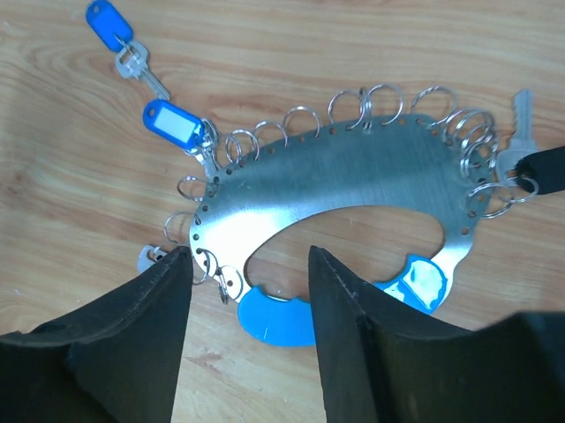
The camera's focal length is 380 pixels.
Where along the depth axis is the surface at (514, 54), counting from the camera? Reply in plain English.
Its depth is about 216 mm.
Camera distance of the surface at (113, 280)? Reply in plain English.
It's 247 mm away.
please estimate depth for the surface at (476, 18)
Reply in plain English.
221 mm, roughly.
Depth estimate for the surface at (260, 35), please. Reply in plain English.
I'd say 243 mm.
